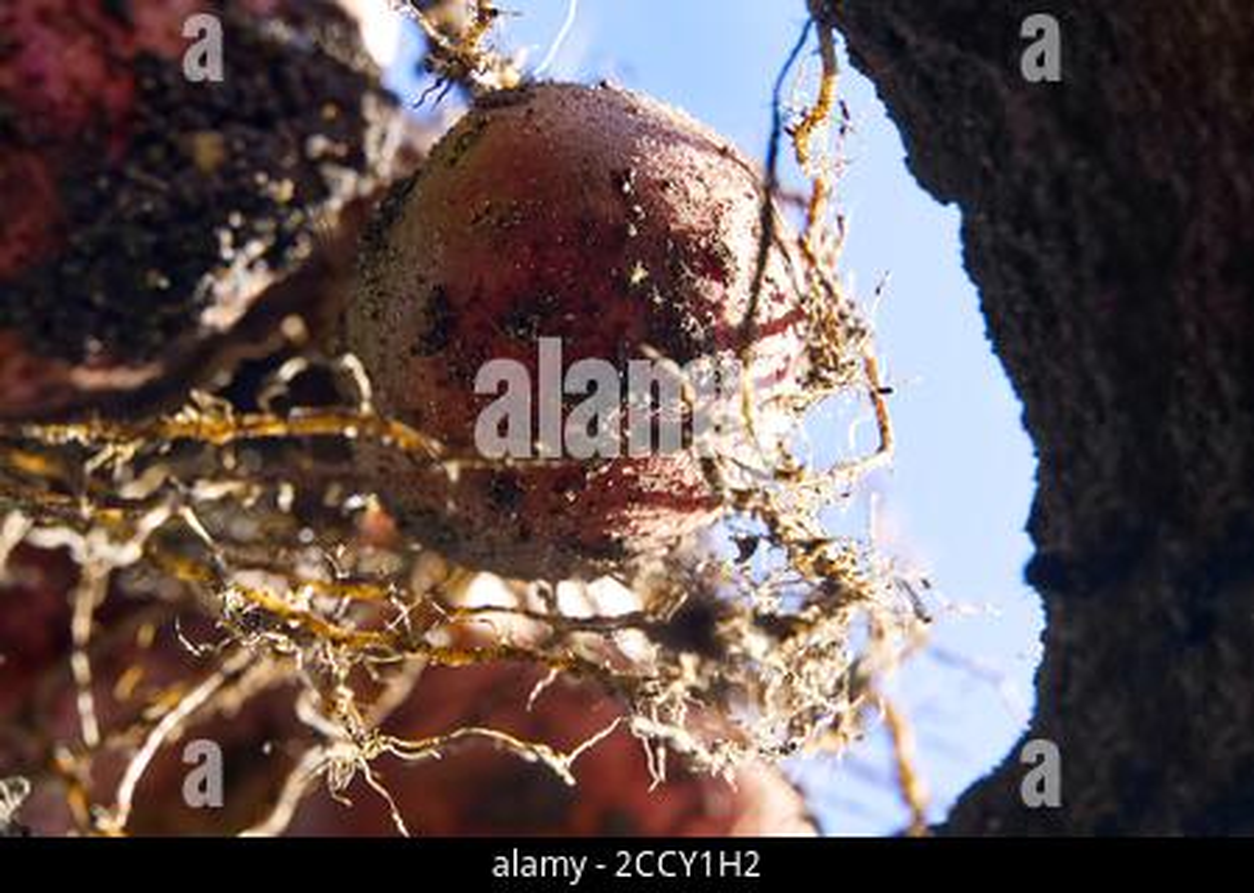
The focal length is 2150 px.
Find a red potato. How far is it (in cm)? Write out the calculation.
Pixel: (582, 280)
Opposite edges: (476, 565), (638, 96)
Size in pixels = √((638 - 476)² + (565 - 96)²) = 496 px
Physical size ≈ 5.8 cm
Distance from the camera = focal length × physical size / size in pixels = 2150 × 5.8 / 496 = 25.1 cm
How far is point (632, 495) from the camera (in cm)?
25.4
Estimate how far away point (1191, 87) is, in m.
0.198
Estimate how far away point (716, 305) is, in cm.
24.7
